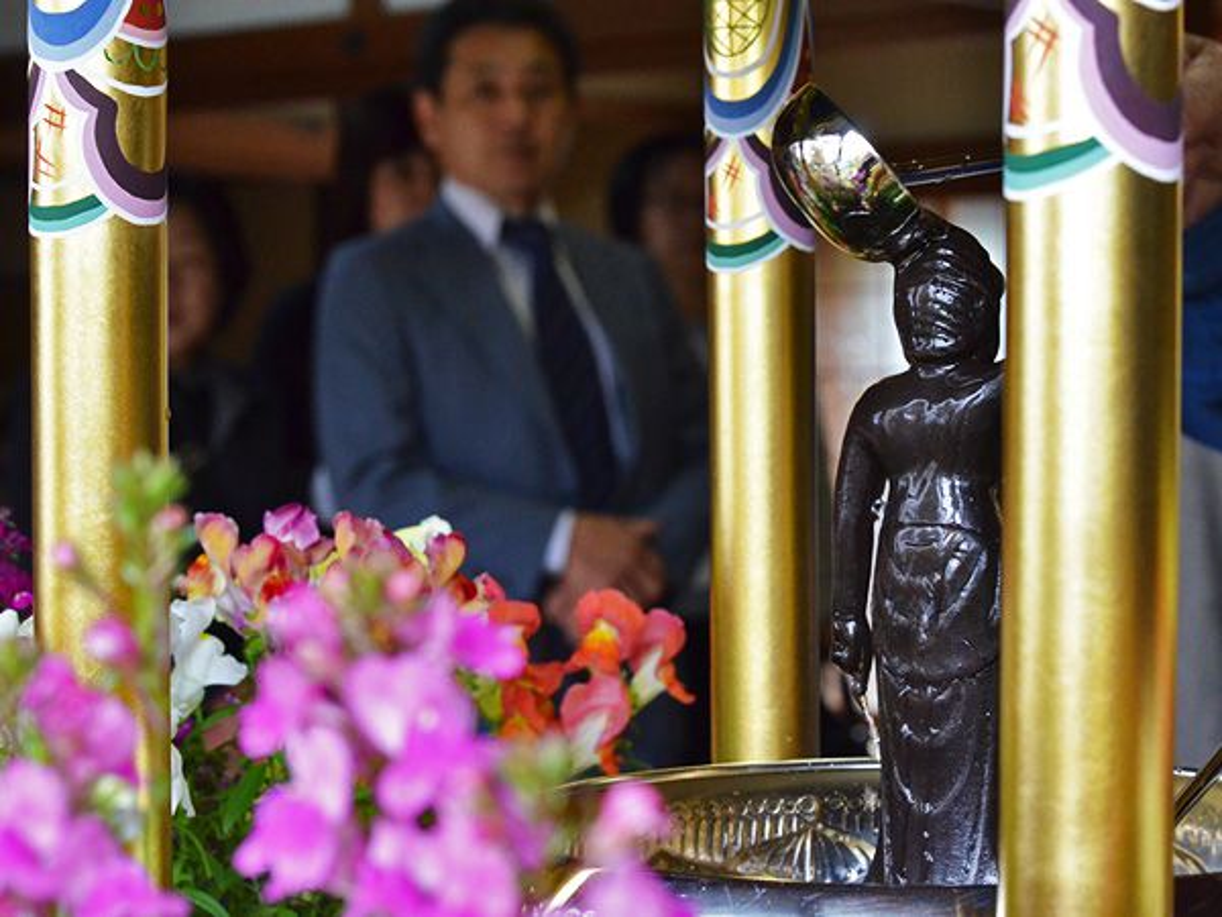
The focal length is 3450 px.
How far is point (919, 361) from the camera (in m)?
2.252
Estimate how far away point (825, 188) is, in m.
2.232
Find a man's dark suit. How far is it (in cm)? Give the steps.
Pixel: (491, 400)
Endpoints: (320, 331), (707, 477)
Size in pixels = √((707 − 320)² + (477 − 331)²) = 414 px
Actual size ≈ 52.0 cm
Depth = focal length × actual size / size in pixels = 3450 × 52.0 / 414 = 433.3 cm
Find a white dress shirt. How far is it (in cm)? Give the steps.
Pixel: (522, 308)
Endpoints: (469, 186), (567, 561)
Size in pixels = √((567 − 469)² + (561 − 186)²) = 388 px
Actual size ≈ 50.3 cm
Depth = focal length × actual size / size in pixels = 3450 × 50.3 / 388 = 447.3 cm
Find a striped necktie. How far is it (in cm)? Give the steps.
Pixel: (567, 363)
Endpoints: (526, 219), (605, 504)
Size in pixels = √((605 − 526)² + (504 − 219)²) = 296 px
Actual size ≈ 37.7 cm
Depth = focal length × actual size / size in pixels = 3450 × 37.7 / 296 = 439.4 cm
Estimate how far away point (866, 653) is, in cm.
228.4
